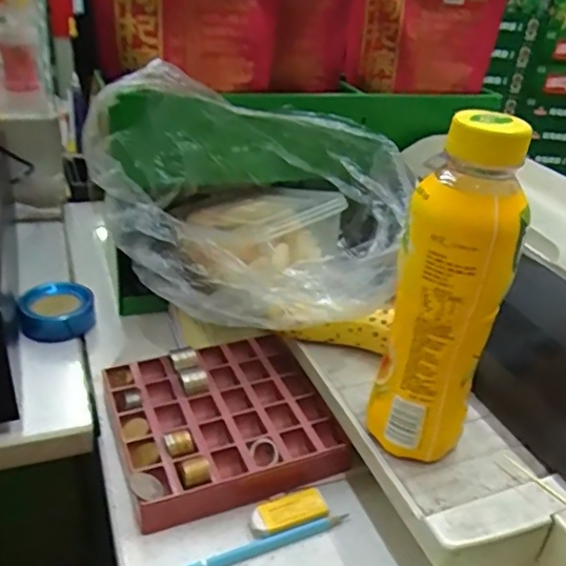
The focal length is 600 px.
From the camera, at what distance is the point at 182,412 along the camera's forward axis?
44.6cm

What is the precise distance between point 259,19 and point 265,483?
392 mm

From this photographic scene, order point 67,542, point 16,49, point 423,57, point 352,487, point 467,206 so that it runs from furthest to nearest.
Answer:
1. point 423,57
2. point 67,542
3. point 16,49
4. point 352,487
5. point 467,206

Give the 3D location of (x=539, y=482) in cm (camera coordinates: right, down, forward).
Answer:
(15.9, 12.4, 37.4)

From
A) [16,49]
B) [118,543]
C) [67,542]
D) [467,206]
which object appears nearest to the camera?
[467,206]

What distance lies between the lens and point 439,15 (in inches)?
24.43

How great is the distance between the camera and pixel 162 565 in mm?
366

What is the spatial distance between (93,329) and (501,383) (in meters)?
0.361

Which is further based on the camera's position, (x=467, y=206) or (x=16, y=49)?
(x=16, y=49)

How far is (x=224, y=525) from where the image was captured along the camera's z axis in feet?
1.280

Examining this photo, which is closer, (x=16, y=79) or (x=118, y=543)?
(x=118, y=543)

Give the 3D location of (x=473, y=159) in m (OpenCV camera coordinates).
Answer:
(0.101, -0.065, 0.317)

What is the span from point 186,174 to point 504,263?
29.5cm

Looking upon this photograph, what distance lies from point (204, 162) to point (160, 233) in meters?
0.084

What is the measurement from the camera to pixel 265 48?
55.0cm

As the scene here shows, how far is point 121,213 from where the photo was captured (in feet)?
1.604

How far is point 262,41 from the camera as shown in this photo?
54.6cm

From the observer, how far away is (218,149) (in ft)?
1.805

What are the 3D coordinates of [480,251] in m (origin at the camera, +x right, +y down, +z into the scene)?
(0.103, -0.016, 0.314)

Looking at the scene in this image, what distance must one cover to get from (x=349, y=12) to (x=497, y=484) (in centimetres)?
46.6

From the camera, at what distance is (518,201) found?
1.031 ft

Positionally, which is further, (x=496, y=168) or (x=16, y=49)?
(x=16, y=49)

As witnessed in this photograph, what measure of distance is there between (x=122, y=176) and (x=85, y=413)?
18.6cm
